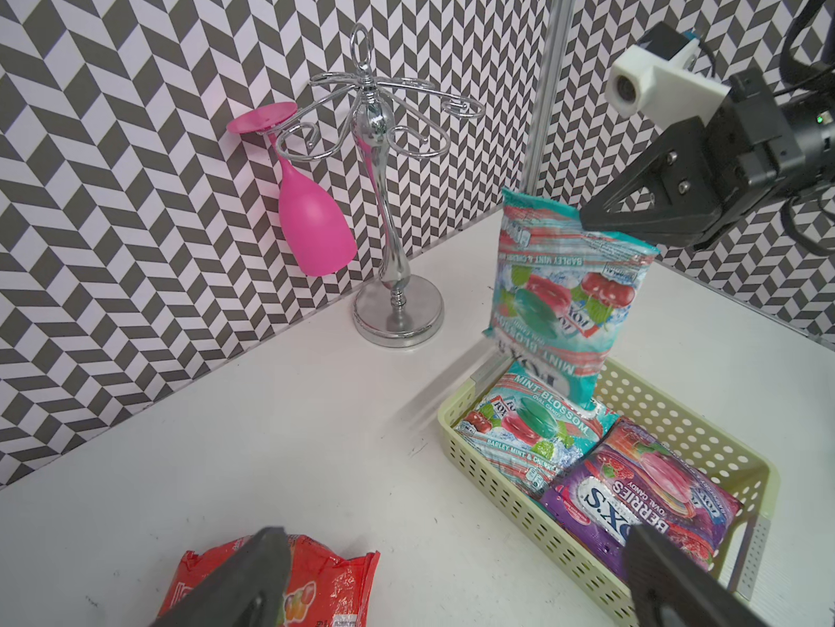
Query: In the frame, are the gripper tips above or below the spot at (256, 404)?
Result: Below.
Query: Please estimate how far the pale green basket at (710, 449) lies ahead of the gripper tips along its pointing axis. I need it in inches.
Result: Approximately 9.1in.
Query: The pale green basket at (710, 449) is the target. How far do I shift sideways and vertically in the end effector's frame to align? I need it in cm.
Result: Right by 29.9cm and down by 19.6cm.
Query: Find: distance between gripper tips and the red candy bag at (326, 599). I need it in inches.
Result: Approximately 11.1in.
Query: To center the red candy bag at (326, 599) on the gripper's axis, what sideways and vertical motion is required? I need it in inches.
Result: Left by 3.8in and down by 9.4in.
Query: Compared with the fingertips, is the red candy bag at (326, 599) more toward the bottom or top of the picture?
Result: Bottom.
